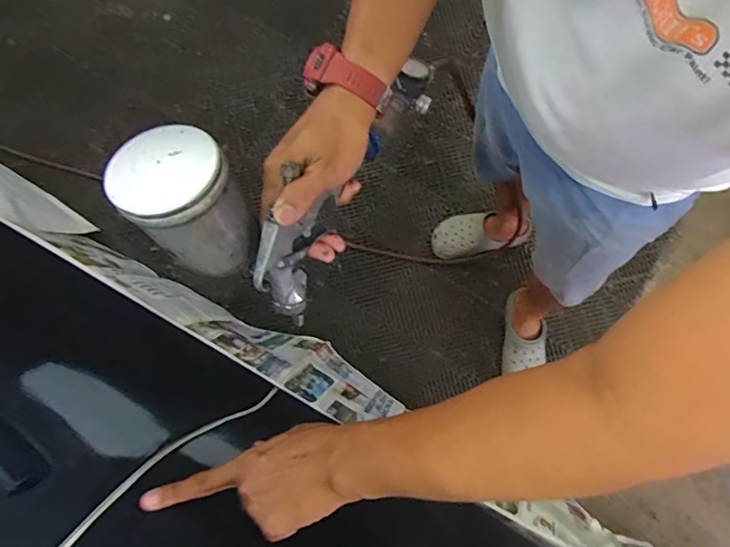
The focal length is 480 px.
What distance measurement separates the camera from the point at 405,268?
141.6 centimetres

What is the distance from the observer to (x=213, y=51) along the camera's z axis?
1.61 meters

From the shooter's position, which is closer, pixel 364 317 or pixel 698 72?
pixel 698 72

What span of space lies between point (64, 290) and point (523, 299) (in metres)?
1.05

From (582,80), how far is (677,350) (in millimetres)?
218

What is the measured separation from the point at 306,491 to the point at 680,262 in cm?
132.6

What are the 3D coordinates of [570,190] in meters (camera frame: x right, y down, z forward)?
(0.282, -0.114, 0.633)

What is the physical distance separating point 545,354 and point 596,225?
0.78 metres

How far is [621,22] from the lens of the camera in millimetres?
271

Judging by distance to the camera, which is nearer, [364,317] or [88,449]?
[88,449]

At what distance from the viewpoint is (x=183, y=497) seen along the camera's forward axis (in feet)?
1.45

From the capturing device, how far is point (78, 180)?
161.2 cm

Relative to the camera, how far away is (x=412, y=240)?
143.6cm

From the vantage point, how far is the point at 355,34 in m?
0.40

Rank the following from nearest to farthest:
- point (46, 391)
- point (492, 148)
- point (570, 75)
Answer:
1. point (570, 75)
2. point (46, 391)
3. point (492, 148)

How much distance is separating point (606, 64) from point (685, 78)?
0.07 m

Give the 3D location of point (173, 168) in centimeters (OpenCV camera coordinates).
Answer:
(-13.0, -7.2, 34.5)

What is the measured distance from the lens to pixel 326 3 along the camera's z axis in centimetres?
174.1

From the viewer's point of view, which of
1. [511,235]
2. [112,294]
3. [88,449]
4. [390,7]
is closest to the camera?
[390,7]

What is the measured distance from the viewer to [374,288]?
1409 millimetres

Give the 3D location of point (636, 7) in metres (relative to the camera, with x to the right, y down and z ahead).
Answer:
(0.150, -0.147, 0.253)

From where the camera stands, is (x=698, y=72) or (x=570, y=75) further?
(x=570, y=75)

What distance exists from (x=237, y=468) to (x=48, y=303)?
78.0 centimetres
